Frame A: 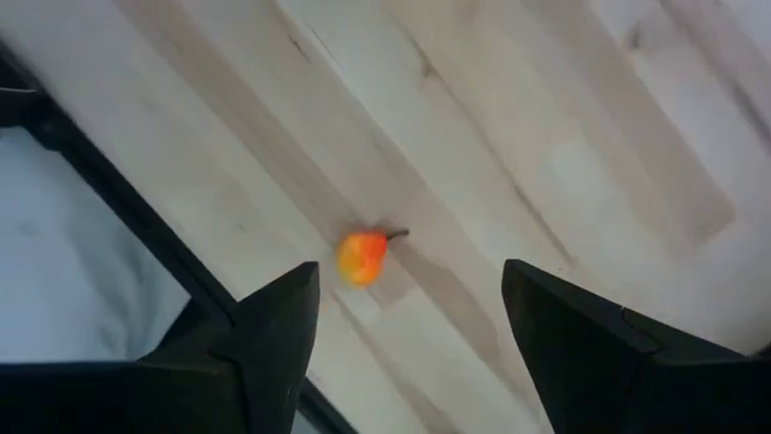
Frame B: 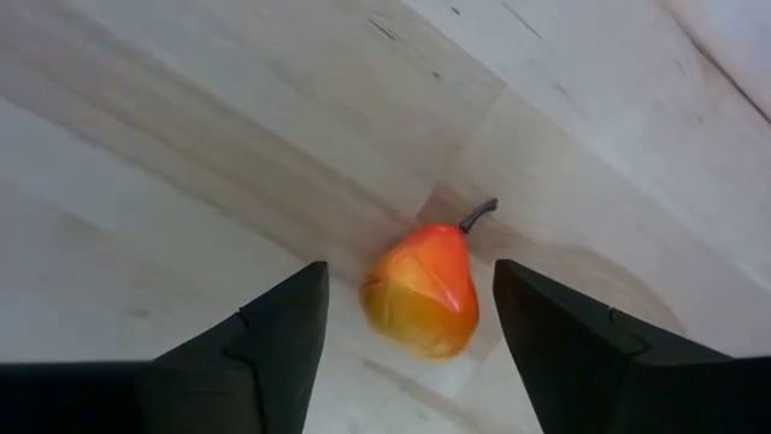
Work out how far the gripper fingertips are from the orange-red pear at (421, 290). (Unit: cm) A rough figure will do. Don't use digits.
Two centimetres.

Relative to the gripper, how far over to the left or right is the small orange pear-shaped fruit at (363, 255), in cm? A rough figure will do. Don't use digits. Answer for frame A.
Left two centimetres.

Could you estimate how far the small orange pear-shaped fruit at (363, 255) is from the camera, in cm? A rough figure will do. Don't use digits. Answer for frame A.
Twenty-two centimetres.

